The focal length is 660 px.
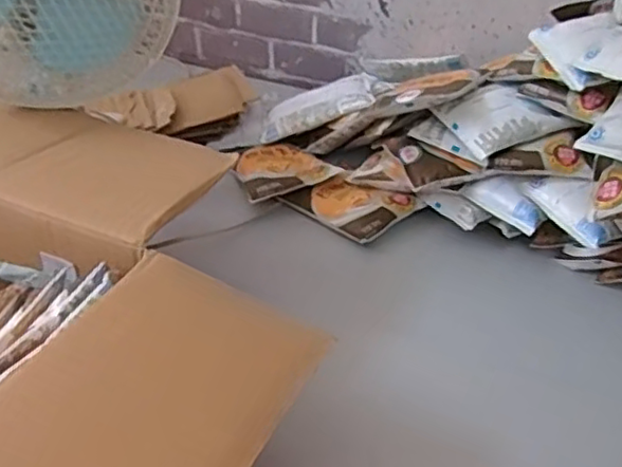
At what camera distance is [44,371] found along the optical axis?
36.2 cm

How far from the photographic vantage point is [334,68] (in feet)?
2.97

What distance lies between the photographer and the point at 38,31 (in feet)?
1.77

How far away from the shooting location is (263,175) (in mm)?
673

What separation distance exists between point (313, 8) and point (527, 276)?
1.520 ft

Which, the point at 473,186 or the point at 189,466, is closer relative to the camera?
the point at 189,466

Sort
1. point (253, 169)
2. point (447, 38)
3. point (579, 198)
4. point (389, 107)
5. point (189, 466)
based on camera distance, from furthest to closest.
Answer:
point (447, 38), point (253, 169), point (389, 107), point (579, 198), point (189, 466)

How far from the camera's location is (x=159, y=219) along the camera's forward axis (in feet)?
1.51

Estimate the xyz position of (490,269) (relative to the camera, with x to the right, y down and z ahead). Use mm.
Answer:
(169, 34, 601)

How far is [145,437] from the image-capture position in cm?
33.7

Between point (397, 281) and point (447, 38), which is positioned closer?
point (397, 281)

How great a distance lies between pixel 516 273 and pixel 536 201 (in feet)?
0.23

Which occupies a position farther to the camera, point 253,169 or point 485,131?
point 253,169

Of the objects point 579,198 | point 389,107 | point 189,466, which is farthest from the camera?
point 389,107

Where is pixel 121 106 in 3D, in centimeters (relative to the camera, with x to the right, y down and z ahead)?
(-20.4, -13.7, 76.8)

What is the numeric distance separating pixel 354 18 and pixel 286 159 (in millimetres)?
252

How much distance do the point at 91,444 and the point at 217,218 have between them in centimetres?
33.5

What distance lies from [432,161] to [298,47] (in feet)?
1.19

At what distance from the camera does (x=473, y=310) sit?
22.57 inches

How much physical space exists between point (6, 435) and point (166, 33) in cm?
37.8

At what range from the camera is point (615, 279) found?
22.31 inches

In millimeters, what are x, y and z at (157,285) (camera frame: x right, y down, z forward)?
(-92, 33, 414)

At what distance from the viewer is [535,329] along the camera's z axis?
555mm
